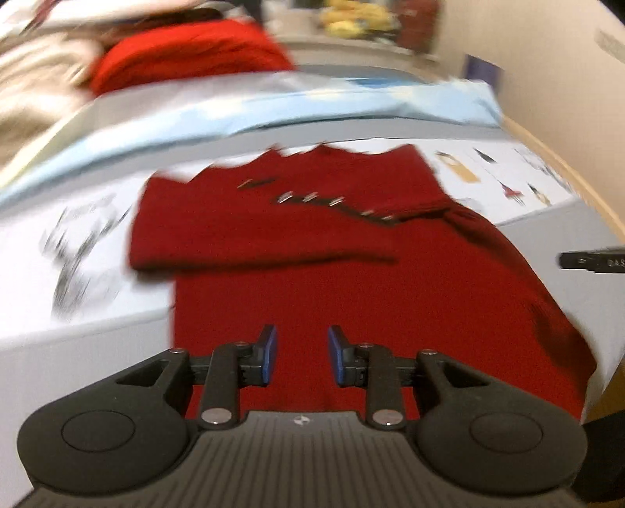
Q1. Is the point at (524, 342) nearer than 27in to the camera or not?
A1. Yep

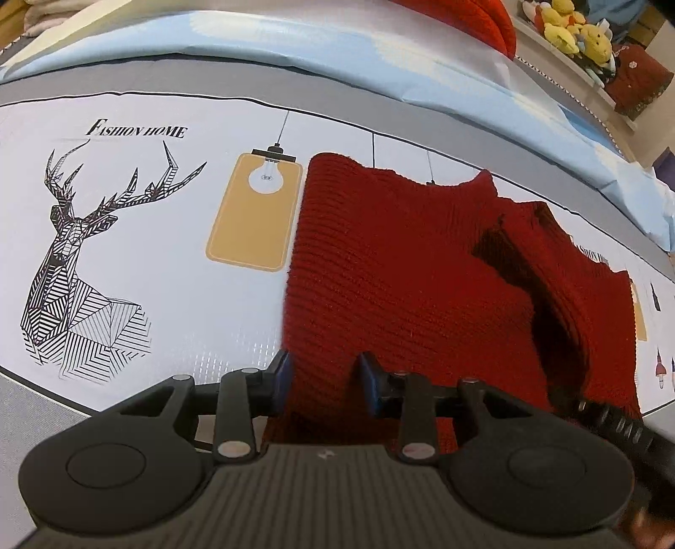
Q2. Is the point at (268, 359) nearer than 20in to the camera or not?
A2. Yep

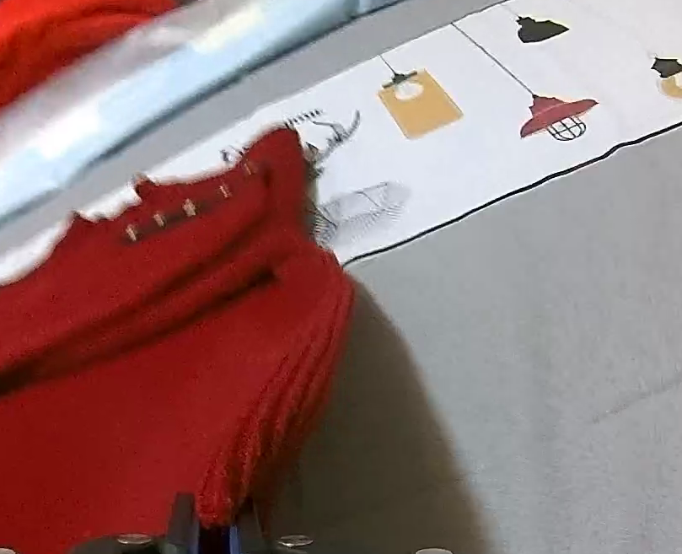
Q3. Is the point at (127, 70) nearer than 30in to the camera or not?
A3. Nope

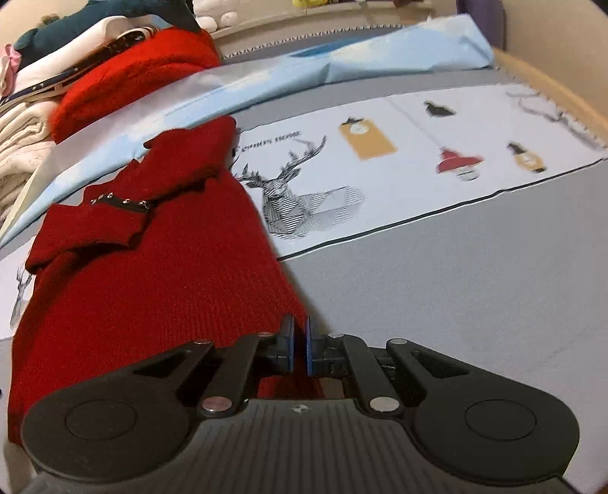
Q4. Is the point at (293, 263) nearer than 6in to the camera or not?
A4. Nope

